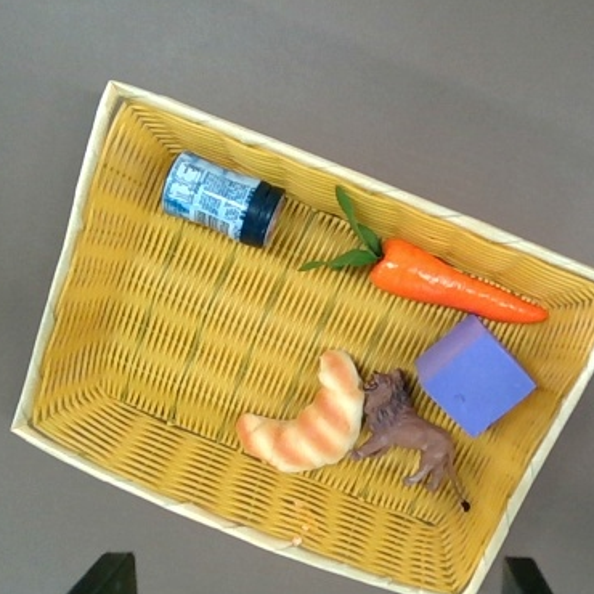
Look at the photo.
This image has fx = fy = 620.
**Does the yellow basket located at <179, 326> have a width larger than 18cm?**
yes

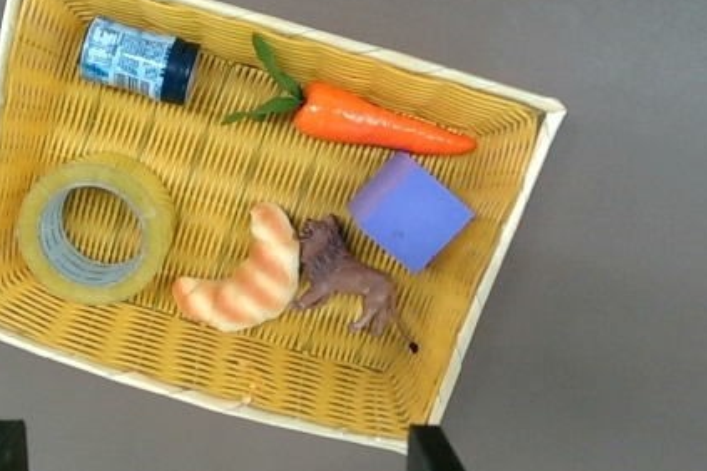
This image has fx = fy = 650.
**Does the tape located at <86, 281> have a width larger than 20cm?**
no

